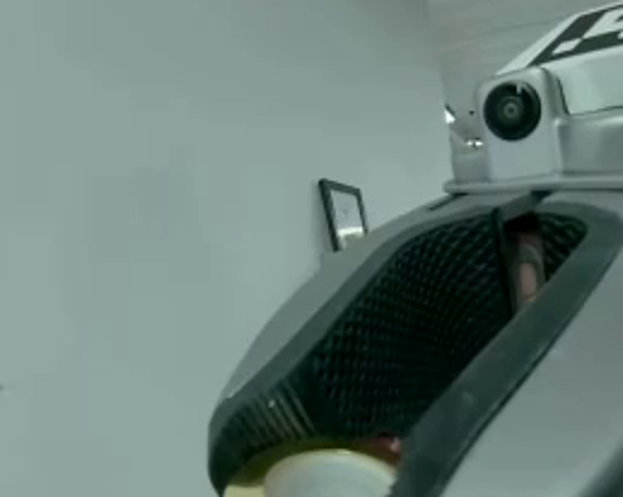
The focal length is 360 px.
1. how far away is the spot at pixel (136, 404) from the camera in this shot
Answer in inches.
Approximately 16.1in.
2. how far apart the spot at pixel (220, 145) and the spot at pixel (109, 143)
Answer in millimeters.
approx 180mm
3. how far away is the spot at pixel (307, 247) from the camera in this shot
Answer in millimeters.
Looks like 717mm.
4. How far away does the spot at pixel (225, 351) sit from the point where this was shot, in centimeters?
53.2cm or so.
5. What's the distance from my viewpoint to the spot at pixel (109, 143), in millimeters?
The spot at pixel (109, 143) sits about 446mm away.
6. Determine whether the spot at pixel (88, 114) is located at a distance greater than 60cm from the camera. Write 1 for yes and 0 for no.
0
